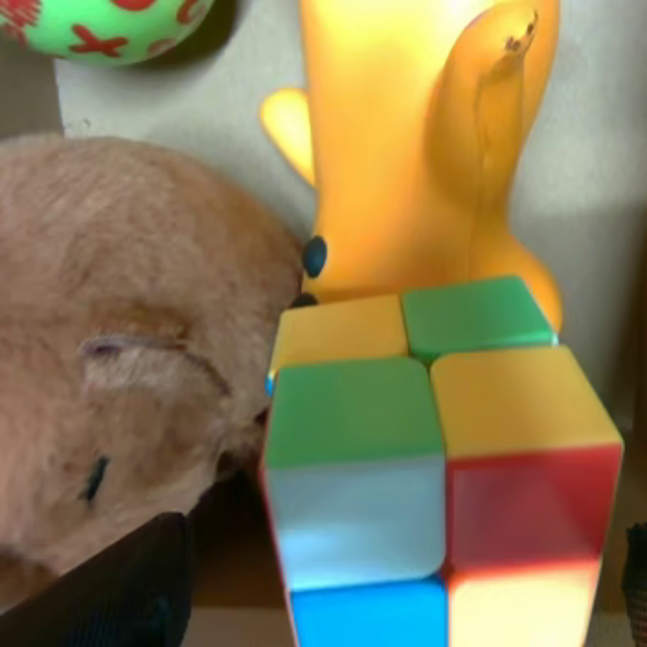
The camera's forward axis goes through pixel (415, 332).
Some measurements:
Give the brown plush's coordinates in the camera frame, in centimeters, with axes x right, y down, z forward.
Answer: (-6.1, 1.1, 9.8)
